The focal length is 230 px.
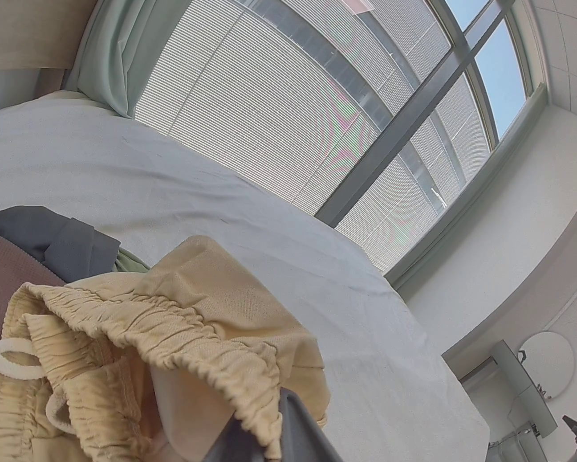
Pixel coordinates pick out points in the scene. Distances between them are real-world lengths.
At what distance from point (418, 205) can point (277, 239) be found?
5.230 feet

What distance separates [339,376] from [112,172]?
599mm

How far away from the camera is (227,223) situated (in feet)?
1.825

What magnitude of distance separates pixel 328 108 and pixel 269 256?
1.064 m

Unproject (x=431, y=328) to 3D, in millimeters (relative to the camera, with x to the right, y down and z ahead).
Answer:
(1281, 802, 1735)

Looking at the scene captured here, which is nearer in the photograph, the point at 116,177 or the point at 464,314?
the point at 116,177

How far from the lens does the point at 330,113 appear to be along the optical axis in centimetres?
127.9

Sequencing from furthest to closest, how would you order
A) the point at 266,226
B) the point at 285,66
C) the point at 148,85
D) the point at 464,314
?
the point at 464,314
the point at 285,66
the point at 148,85
the point at 266,226

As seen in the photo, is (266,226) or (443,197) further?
(443,197)

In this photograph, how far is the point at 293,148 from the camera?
131.2 cm

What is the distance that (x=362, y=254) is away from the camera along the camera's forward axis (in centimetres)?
157.0

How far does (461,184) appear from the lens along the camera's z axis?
1.878 meters

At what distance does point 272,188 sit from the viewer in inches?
55.15

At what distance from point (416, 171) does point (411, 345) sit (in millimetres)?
1318

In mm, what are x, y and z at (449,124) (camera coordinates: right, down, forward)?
(1201, -828, 1501)

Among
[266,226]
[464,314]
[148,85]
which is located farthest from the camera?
[464,314]

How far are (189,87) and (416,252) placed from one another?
205.3 cm

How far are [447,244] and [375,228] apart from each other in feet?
2.622

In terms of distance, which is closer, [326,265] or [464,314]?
[326,265]

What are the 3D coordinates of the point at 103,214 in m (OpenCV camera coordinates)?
(-0.280, -0.036, 0.290)

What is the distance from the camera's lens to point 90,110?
58.4cm

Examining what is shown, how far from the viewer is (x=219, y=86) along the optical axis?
38.91 inches

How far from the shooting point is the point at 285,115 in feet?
3.902
